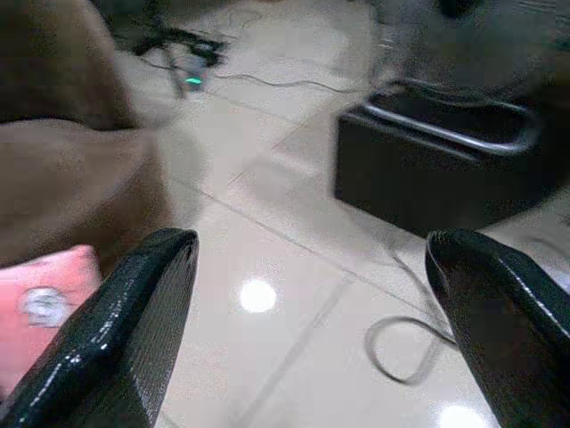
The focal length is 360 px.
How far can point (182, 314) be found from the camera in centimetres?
9.1

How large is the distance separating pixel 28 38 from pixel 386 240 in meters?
1.091

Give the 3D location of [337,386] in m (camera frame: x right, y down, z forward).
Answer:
(0.120, 0.394, 0.812)

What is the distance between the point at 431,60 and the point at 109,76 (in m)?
0.766

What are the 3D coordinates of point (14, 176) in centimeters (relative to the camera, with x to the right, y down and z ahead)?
(-60.3, -7.6, 80.6)

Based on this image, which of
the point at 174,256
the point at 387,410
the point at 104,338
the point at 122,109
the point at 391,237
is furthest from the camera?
the point at 391,237

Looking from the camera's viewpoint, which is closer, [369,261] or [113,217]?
[113,217]

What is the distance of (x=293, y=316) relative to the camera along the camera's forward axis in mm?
930

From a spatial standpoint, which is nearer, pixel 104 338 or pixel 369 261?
pixel 104 338

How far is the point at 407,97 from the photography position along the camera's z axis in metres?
1.009

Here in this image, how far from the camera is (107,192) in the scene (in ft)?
2.705

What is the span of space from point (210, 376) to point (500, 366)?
0.874 metres

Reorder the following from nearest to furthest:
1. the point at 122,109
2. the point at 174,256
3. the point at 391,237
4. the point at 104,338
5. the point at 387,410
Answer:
the point at 104,338
the point at 174,256
the point at 387,410
the point at 122,109
the point at 391,237

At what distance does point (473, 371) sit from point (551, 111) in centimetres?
111.5

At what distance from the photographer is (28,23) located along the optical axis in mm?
884

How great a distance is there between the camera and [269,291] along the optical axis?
3.231ft

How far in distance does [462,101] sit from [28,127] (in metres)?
1.110

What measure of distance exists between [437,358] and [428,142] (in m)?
0.516

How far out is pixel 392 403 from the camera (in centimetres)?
78.0

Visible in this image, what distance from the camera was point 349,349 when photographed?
865mm

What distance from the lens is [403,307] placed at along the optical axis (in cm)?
93.2

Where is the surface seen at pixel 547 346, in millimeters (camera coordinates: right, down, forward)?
(44, 22, 60)
